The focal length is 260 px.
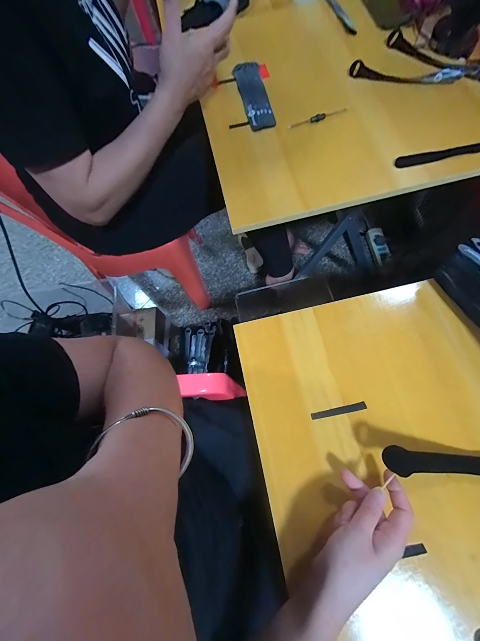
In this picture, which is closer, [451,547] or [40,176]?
[451,547]

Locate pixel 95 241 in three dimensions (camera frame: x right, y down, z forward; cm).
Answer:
(-35.4, -18.2, 70.1)

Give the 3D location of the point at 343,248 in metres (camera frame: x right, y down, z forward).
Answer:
(0.454, -0.287, 1.119)

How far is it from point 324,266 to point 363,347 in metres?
0.772

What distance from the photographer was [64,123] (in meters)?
0.564

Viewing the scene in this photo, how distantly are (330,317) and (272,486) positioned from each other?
249mm

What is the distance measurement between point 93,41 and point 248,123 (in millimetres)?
264

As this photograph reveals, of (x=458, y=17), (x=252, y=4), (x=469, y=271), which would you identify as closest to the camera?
(x=469, y=271)

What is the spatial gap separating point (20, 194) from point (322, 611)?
97.8 centimetres

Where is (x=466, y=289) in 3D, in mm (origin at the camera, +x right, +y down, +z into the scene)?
(320, -38, 346)

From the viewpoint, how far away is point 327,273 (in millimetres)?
1085

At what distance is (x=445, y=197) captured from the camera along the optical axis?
95.6 cm

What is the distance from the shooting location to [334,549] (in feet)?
0.679

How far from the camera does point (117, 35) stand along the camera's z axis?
1.860ft

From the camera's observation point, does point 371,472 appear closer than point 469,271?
Yes

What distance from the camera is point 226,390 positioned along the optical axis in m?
0.401

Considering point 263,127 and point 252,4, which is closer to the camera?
point 263,127

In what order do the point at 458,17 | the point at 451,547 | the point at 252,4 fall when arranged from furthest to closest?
the point at 252,4, the point at 458,17, the point at 451,547

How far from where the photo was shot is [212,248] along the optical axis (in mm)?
1163

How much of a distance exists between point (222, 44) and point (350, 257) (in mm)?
821

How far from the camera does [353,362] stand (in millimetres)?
348

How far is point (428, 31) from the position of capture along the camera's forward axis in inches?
27.11

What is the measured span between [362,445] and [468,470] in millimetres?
120
